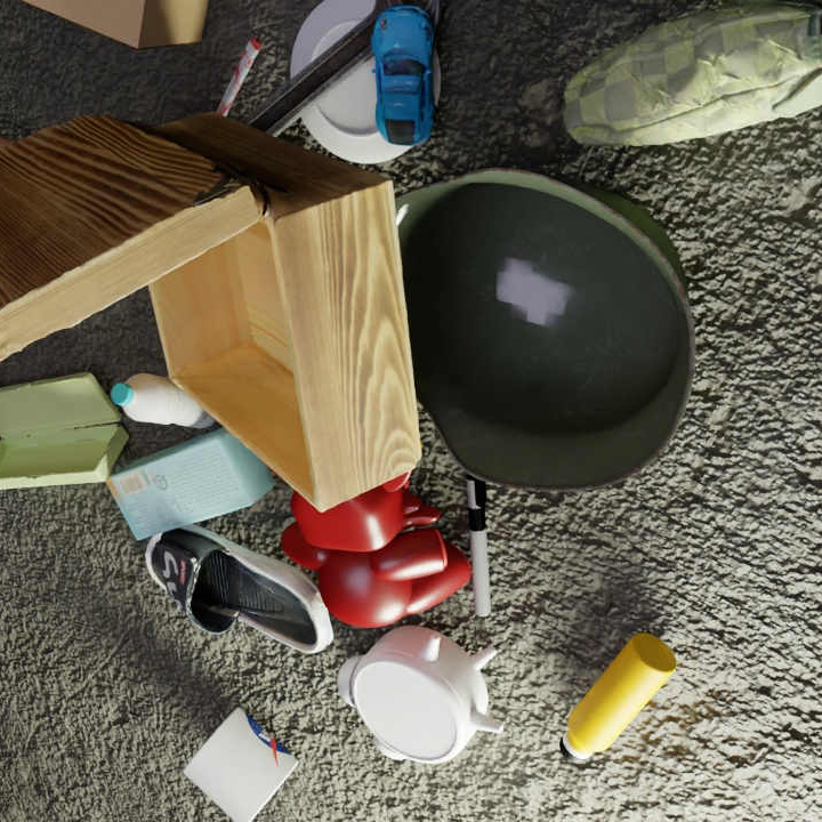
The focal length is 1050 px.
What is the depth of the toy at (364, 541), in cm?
92.4
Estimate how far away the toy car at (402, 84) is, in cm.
79.5
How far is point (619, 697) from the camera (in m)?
0.904
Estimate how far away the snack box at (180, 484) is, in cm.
106.1
